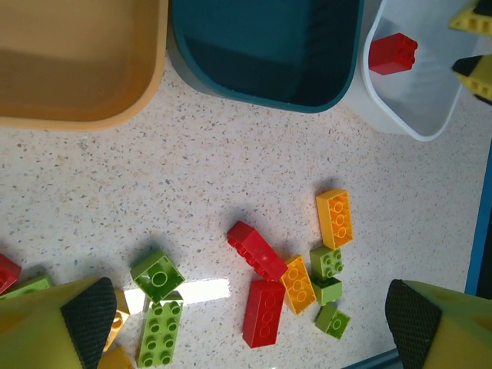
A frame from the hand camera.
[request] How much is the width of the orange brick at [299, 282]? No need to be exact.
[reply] It's about 3 centimeters across.
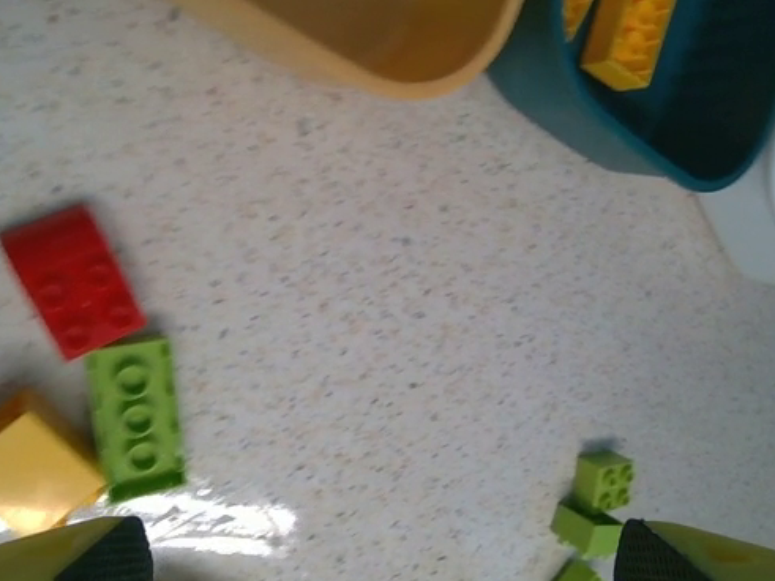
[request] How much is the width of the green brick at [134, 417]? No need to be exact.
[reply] It's about 3 centimeters across.
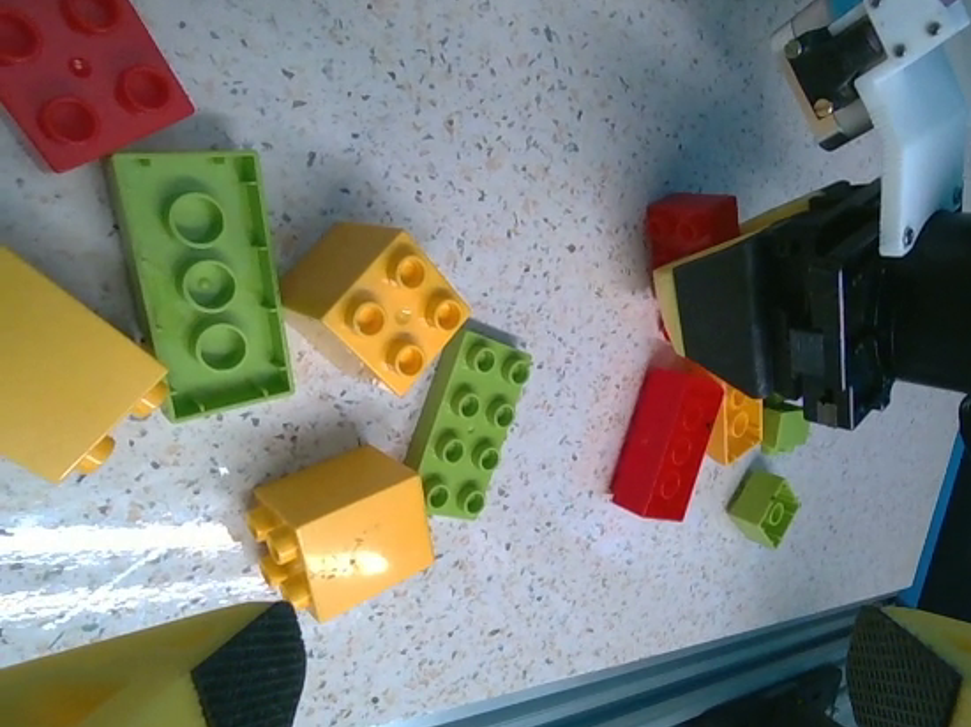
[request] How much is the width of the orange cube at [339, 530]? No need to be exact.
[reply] It's about 5 centimeters across.
